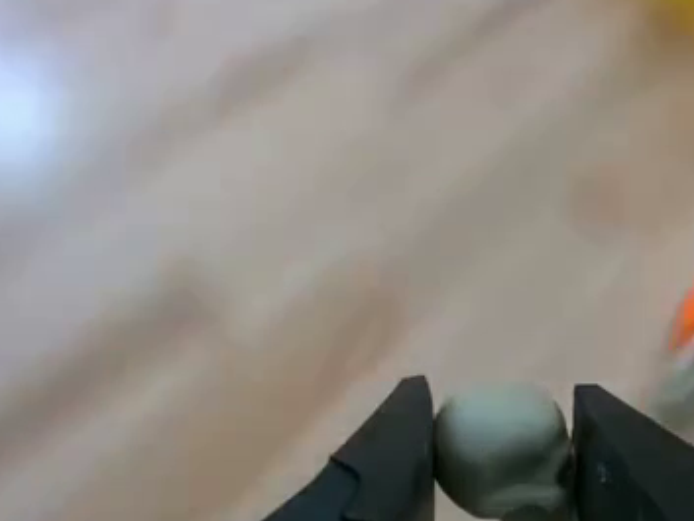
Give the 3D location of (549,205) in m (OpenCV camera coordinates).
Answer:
(0.089, -0.024, 0.272)

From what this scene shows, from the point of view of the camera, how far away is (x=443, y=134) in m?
0.292

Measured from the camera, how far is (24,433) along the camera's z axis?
0.237 metres

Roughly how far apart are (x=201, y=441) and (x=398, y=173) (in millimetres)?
136

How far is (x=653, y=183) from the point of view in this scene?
0.275 metres

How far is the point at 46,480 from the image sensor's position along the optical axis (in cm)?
22.8

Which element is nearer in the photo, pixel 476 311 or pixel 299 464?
pixel 299 464

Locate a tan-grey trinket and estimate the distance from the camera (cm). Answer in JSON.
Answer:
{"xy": [498, 447], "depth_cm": 8.9}

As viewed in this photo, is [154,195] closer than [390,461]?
No

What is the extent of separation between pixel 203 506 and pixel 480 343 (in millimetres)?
115

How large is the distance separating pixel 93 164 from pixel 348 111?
11.2cm

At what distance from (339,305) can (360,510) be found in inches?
7.52

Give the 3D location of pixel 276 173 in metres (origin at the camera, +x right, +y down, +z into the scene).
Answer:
(-0.029, -0.037, 0.285)

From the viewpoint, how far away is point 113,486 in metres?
0.226

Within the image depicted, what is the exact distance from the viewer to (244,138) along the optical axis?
295 mm

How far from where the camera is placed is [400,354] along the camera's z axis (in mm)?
243

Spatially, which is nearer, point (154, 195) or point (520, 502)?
point (520, 502)

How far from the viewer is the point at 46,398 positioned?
243mm
